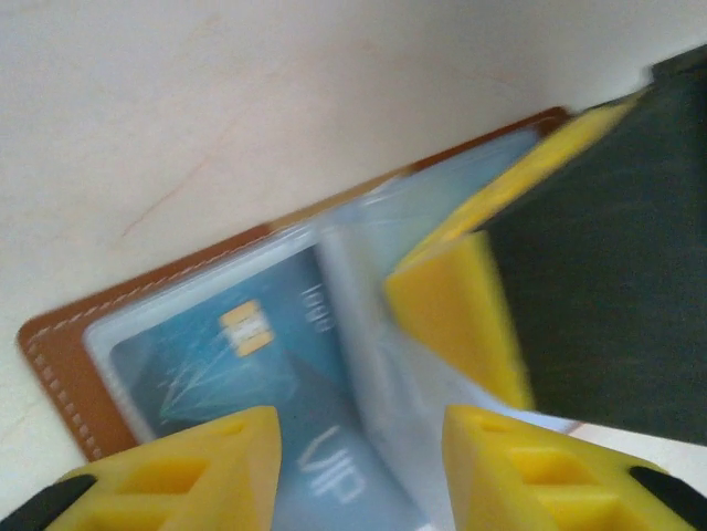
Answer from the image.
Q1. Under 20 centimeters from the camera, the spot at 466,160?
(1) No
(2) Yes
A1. (2) Yes

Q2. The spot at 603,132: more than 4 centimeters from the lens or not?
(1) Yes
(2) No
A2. (1) Yes

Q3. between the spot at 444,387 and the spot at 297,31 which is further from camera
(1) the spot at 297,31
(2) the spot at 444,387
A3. (2) the spot at 444,387

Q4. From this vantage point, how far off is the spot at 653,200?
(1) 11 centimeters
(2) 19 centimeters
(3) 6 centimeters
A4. (3) 6 centimeters

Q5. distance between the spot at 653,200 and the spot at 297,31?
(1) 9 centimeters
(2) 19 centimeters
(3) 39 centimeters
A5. (1) 9 centimeters

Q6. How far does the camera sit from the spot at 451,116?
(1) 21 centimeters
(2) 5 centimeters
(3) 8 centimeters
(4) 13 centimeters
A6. (4) 13 centimeters

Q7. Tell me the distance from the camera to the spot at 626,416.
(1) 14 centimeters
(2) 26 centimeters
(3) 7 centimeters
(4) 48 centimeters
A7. (3) 7 centimeters

